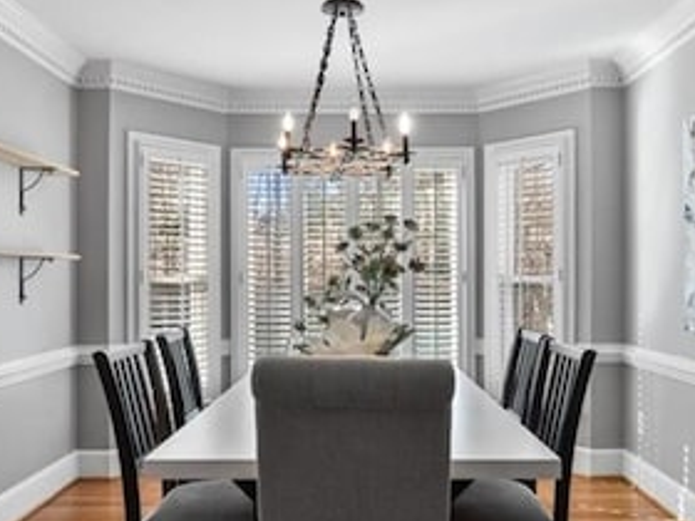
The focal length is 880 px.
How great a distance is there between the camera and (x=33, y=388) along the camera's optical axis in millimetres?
4683

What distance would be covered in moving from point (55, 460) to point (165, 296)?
1.22 metres

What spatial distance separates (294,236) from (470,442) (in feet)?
12.8

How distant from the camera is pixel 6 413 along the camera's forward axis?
4.32 m

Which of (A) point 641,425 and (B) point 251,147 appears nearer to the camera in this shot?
(A) point 641,425

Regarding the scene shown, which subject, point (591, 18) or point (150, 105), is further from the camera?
point (150, 105)

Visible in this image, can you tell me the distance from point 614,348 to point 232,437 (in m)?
3.44

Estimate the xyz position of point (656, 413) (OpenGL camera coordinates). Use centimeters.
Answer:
(169, -83, -476)

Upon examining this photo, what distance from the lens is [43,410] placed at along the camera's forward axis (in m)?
4.82

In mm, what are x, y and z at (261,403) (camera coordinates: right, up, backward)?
(-184, -308, -1894)

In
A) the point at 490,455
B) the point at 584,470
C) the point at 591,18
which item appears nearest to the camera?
the point at 490,455

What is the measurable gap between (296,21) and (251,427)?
253 cm

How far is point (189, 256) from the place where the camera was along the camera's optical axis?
581 cm

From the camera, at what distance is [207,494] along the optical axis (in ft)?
9.06

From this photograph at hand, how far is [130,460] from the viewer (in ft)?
8.74

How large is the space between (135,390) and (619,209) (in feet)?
11.2

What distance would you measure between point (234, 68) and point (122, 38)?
2.69ft

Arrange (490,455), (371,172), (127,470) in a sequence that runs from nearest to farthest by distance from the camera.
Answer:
(490,455)
(127,470)
(371,172)

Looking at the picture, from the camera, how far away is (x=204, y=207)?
235 inches

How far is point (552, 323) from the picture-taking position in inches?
217

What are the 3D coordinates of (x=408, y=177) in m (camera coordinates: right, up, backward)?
(0.43, 0.58, -6.10)

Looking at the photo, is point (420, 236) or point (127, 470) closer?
point (127, 470)

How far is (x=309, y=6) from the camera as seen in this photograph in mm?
4218
